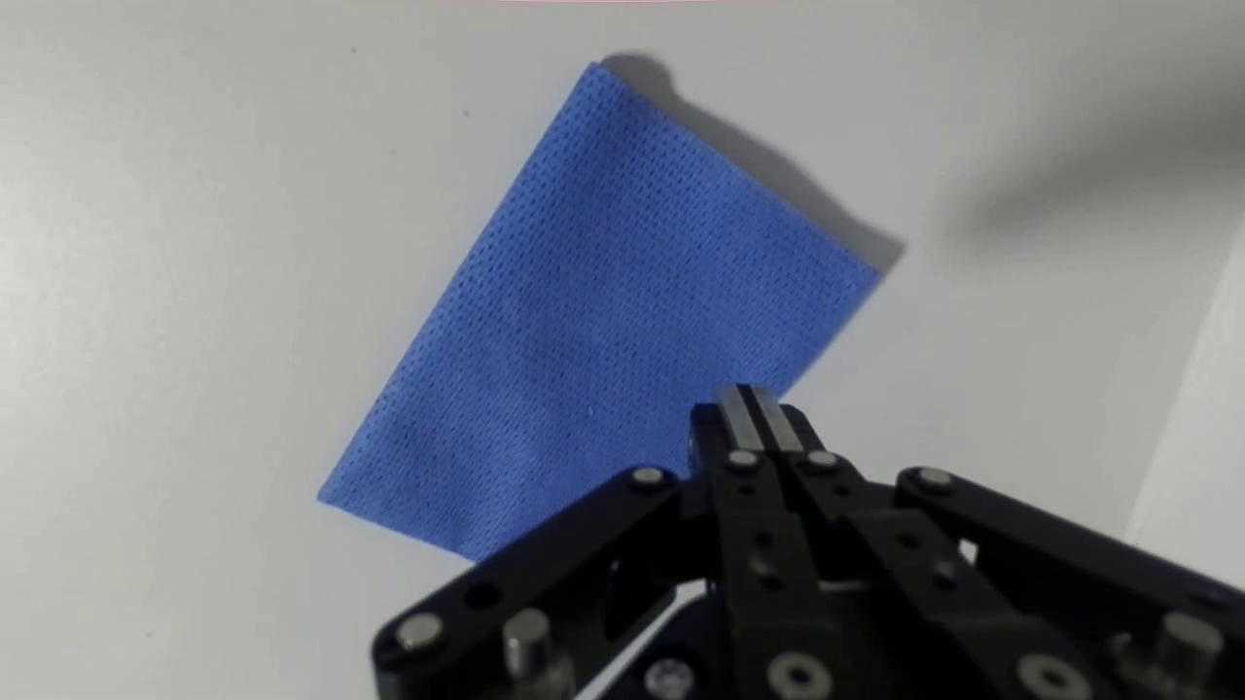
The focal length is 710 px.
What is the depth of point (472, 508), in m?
0.283
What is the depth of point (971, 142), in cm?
26.0
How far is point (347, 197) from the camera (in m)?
0.236
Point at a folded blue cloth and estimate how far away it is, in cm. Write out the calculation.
Location: (584, 311)
Edge pixels: (452, 551), (759, 141)
Apparent size = √((759 - 452)² + (551 - 141)²) = 512 px
Physical size ≈ 19.8 cm
Depth = focal length × physical size / apparent size = 710 × 19.8 / 512 = 27.5 cm
